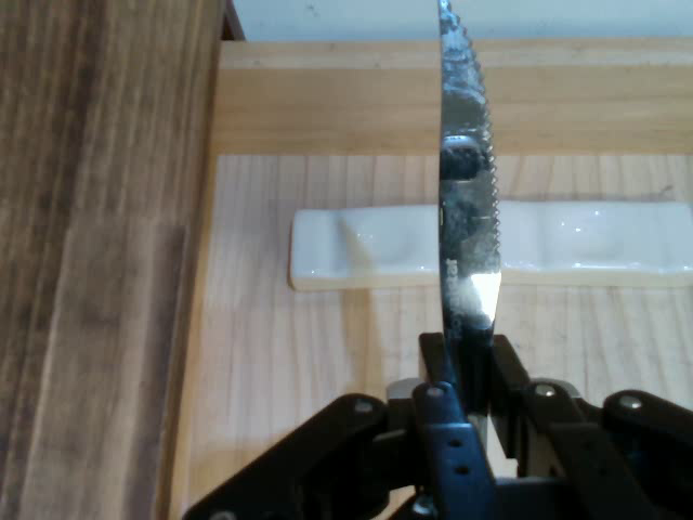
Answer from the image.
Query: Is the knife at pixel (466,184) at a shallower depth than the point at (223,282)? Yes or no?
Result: yes
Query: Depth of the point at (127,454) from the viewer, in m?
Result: The depth is 0.237 m.
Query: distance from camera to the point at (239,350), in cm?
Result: Around 36.1 cm.
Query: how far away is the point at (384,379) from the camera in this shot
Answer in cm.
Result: About 34.9 cm from the camera.
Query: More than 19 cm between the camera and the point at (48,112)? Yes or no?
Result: yes
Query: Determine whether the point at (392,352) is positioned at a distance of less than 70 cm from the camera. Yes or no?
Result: yes
